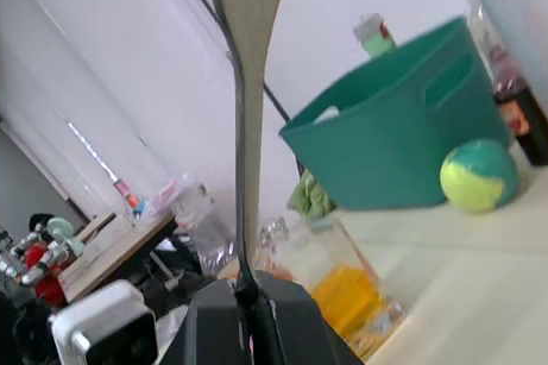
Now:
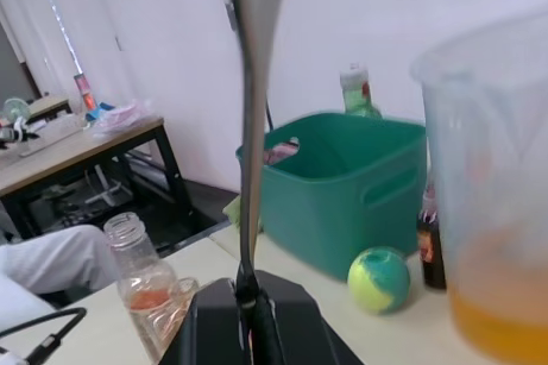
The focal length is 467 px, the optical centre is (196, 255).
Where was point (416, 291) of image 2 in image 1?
[527, 176]
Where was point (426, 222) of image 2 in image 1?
[504, 93]
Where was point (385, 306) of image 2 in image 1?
[497, 194]
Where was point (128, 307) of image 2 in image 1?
hidden
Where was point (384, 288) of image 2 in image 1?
[487, 174]
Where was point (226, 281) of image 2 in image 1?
on the gripper
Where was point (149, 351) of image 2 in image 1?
hidden
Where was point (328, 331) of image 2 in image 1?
on the gripper
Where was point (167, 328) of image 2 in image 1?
hidden
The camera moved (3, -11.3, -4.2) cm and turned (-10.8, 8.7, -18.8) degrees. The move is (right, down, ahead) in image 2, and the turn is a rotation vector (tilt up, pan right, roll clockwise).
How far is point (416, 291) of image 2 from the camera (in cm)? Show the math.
Same point in image 1: (527, 176)
Lens distortion: too large to triangulate
Depth by eye ≈ 53.2 cm
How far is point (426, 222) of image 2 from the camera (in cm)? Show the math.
Same point in image 1: (504, 93)
Lens distortion: too large to triangulate
Depth by eye ≈ 50.1 cm
